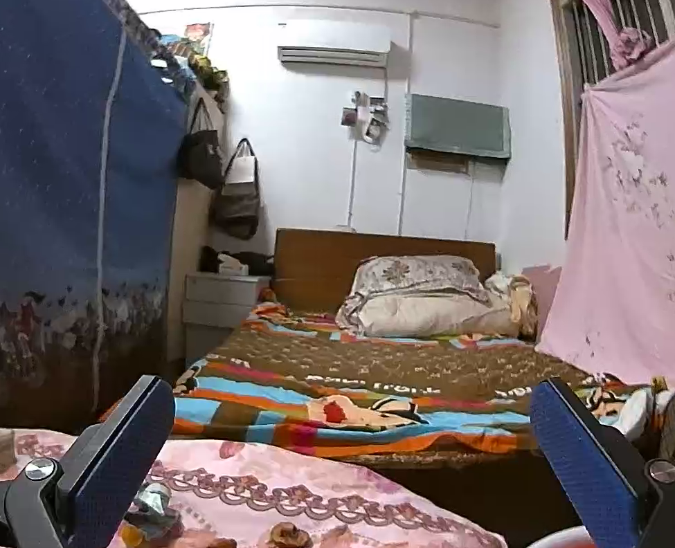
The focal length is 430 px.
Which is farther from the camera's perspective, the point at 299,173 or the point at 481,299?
the point at 299,173

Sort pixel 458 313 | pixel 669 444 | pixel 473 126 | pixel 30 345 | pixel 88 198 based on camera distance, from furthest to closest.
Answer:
pixel 473 126 → pixel 458 313 → pixel 88 198 → pixel 30 345 → pixel 669 444

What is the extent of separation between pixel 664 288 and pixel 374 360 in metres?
1.069

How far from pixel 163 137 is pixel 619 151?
1.946 meters

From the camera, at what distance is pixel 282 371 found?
125.4cm

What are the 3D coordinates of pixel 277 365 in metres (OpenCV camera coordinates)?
(-0.190, 0.290, 1.319)

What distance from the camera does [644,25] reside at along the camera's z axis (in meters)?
1.150

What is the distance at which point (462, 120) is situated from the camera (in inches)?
105.45

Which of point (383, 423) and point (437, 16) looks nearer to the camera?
point (383, 423)

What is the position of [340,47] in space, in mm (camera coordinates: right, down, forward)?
(18, -1528, 2597)

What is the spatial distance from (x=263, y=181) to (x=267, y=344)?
4.682ft

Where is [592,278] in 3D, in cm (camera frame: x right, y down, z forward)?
(105.9, 2.8, 155.3)

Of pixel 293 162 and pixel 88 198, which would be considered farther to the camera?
pixel 293 162

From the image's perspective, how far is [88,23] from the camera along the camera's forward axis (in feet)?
3.243

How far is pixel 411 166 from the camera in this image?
9.072 ft

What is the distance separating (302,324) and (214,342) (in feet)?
1.691

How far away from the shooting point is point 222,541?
264mm

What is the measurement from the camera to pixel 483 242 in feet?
8.992

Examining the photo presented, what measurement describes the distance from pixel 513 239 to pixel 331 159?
4.258ft

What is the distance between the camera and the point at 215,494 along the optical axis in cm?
32.1

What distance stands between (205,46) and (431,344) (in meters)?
2.616

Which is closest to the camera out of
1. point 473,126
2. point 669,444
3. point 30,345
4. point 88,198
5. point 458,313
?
point 669,444

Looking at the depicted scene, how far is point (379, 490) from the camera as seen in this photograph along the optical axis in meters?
0.363
